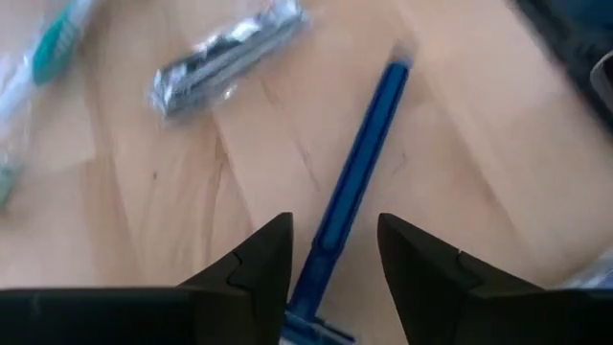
What is the two-direction offset between the gripper axis and the blue razor @ column 356, row 182? Jog 7 millimetres to the right and 14 millimetres up.
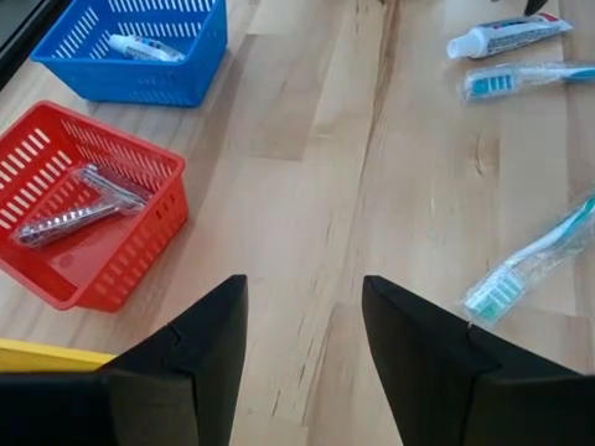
What is the two-direction offset between the gripper axis and the tube @ column 146, row 50? Jog 127 millimetres to the left and 84 millimetres up.
